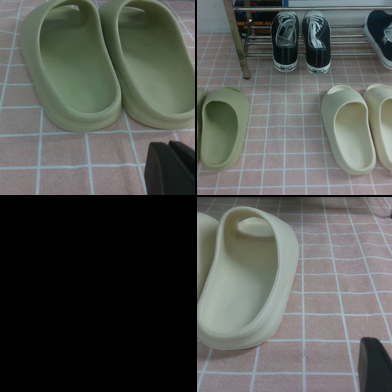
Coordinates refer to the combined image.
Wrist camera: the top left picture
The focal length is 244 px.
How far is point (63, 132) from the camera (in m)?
0.263
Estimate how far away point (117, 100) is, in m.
0.265
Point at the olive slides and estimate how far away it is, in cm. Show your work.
Location: (110, 67)
Edges: (27, 67), (191, 61)
Apparent span = √((191 - 27)² + (67 - 61)²) = 164 px
Physical span ≈ 20.9 cm
Distance = focal length × physical span / apparent span = 244 × 20.9 / 164 = 31.1 cm
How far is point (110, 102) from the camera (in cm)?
27.3
